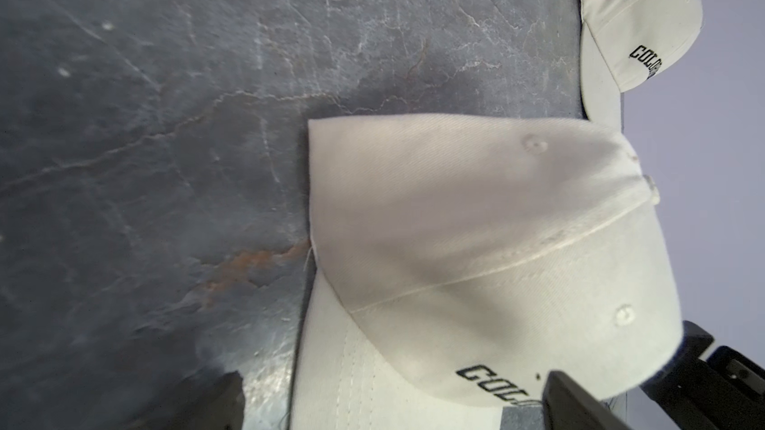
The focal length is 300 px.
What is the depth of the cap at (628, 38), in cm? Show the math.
Real span ≈ 13.8 cm
Edges: (581, 41), (697, 36)
Span in pixels = √((697 - 581)² + (41 - 36)²) = 116 px
Depth = focal length · real span / span in pixels = 300 · 13.8 / 116 = 35.7 cm
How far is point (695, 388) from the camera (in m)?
0.222
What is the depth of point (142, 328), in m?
0.086
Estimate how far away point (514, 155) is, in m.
0.112
